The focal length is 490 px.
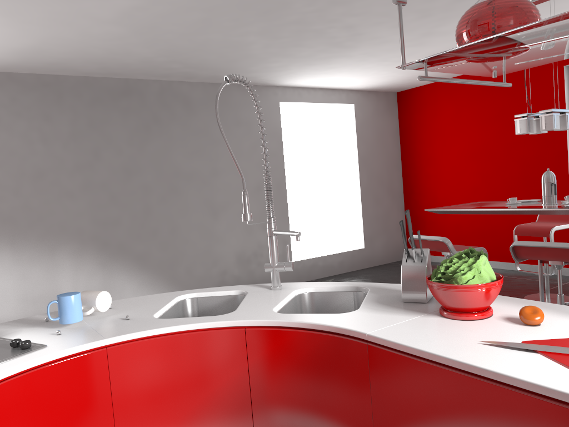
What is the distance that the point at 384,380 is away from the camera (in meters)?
1.39

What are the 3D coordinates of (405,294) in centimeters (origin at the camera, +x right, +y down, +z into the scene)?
(43, 29, 174)

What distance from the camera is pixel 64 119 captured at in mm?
4952

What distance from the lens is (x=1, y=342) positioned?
1.63 m

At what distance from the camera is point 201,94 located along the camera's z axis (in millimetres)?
5782

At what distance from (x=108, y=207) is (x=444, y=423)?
4.60 meters

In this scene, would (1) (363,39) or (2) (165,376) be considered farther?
(1) (363,39)

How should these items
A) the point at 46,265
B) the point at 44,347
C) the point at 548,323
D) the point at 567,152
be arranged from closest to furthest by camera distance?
the point at 548,323 → the point at 44,347 → the point at 46,265 → the point at 567,152

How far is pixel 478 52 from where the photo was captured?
125 cm

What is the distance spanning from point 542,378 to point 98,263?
4.80 metres

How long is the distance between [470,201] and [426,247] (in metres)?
3.30

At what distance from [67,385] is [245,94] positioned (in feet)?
16.5

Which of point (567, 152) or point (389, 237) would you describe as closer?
point (567, 152)

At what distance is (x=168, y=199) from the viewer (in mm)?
5565

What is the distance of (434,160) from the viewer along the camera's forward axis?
7.16m

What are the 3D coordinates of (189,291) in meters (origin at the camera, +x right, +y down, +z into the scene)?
(-0.43, 0.36, 2.26)

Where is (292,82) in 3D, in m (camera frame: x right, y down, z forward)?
(0.09, -1.65, 6.19)

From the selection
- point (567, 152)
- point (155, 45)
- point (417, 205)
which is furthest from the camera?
point (417, 205)

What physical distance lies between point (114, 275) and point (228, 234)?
1.42 m

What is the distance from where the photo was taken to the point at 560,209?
137 inches

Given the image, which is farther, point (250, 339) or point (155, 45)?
point (155, 45)

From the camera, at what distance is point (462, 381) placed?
1.17m

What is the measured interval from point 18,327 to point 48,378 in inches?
18.8
